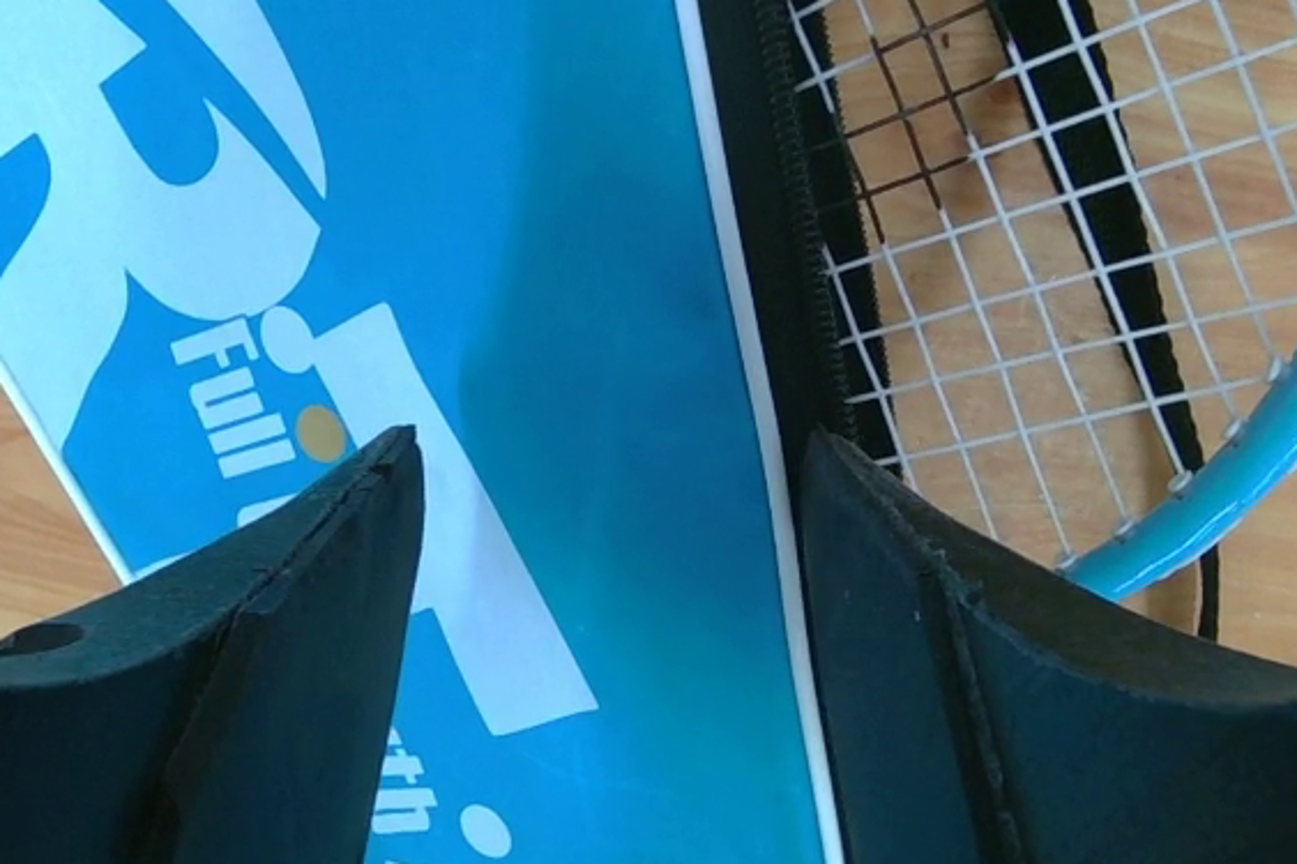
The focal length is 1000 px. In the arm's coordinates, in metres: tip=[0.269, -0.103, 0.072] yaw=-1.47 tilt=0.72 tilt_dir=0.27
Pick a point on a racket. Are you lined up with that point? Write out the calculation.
Racket: at (1109, 58)
Going straight down, the gripper lands at: (630, 416)
Offset right in the picture ≈ 0.085 m
Offset up in the picture ≈ 0.063 m
Picture right, in the arm's axes = (cos(yaw), sin(yaw)) = (cos(-1.47), sin(-1.47)) = (0.101, -0.995)
Picture up, in the arm's axes = (-sin(yaw), cos(yaw)) = (0.995, 0.101)
Move = offset right × picture right + offset up × picture up = 0.085 × (0.101, -0.995) + 0.063 × (0.995, 0.101) = (0.071, -0.078) m
New position = tip + move = (0.269, -0.103) + (0.071, -0.078) = (0.340, -0.181) m
Length of the move = √(0.071² + (-0.078)²) = 0.105 m
Lined up (within 0.02 m)? 0.105 ≥ 0.02, so no
